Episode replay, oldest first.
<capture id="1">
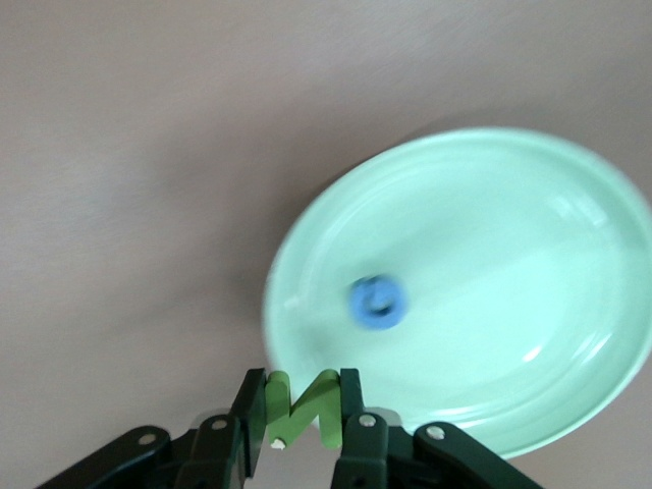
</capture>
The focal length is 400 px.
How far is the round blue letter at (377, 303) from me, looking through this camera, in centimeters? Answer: 21.7 centimeters.
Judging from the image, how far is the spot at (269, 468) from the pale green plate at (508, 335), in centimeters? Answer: 19.1 centimeters.
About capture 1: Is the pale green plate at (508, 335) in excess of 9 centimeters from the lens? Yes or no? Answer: Yes.
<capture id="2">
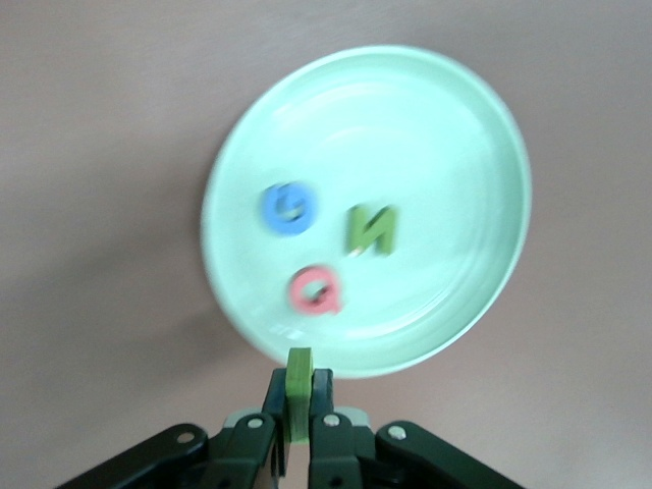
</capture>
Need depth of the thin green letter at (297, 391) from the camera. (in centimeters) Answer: 13.6 centimeters.
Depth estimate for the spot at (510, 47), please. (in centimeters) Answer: 24.0 centimeters.
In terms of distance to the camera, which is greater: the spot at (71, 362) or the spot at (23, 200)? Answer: The spot at (71, 362).
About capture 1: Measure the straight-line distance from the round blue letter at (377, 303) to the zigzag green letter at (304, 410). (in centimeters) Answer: 8.3 centimeters.
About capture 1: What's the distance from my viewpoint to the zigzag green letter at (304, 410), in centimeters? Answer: 14.9 centimeters.
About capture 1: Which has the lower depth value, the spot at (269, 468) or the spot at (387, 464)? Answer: The spot at (387, 464).
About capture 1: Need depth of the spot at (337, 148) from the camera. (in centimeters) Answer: 19.6 centimeters.
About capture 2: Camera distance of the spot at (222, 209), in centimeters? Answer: 21.3 centimeters.
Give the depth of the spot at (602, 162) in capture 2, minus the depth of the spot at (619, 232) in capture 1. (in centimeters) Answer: 8.7 centimeters.
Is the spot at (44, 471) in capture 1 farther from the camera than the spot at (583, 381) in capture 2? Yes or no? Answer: No.
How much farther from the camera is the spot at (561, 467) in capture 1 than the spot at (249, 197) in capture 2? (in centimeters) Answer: 4.4 centimeters.
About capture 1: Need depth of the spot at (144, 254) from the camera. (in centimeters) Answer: 22.2 centimeters.
